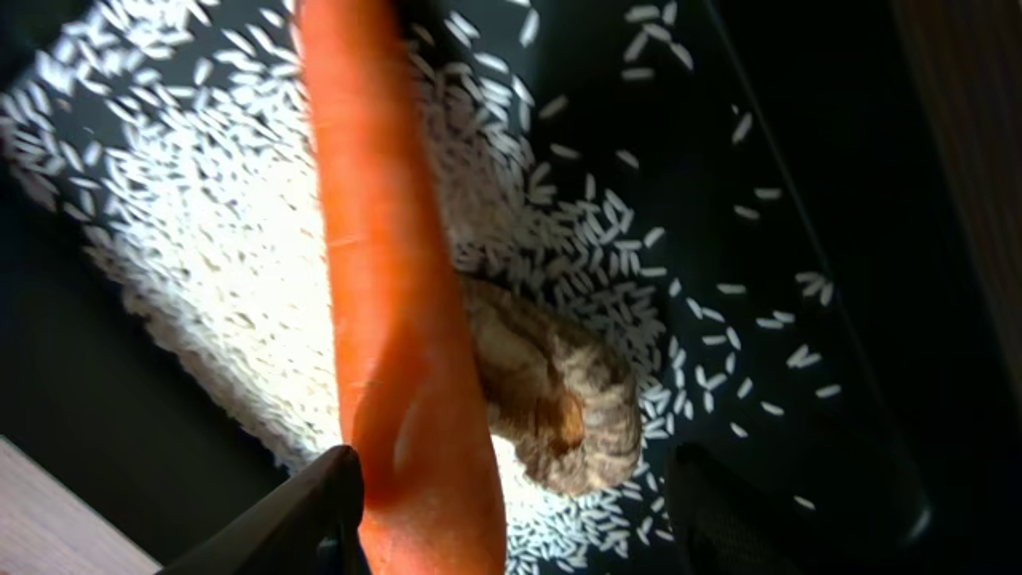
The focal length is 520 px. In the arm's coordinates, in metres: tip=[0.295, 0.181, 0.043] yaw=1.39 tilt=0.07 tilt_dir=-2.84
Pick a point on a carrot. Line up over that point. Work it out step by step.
Carrot: pixel (412, 408)
Going straight down, the gripper lands at: (517, 364)
Offset right in the picture ~ -0.020 m
Offset up in the picture ~ 0.005 m (as if seen from straight overhead; perspective puts the point's pixel below the landing spot)
Picture right, in the arm's axes = (cos(yaw), sin(yaw)) = (cos(1.39), sin(1.39)) = (0.180, 0.984)
Picture up, in the arm's axes = (-sin(yaw), cos(yaw)) = (-0.984, 0.180)
Move = offset right * picture right + offset up * picture up = -0.020 * (0.180, 0.984) + 0.005 * (-0.984, 0.180) = (-0.009, -0.019) m
Target = tip + move = (0.295, 0.181) + (-0.009, -0.019) = (0.286, 0.162) m
Length of the move = sqrt((-0.009)**2 + (-0.019)**2) = 0.021 m
Lined up to begin with (within 0.02 m)? 0.021 >= 0.02, so no
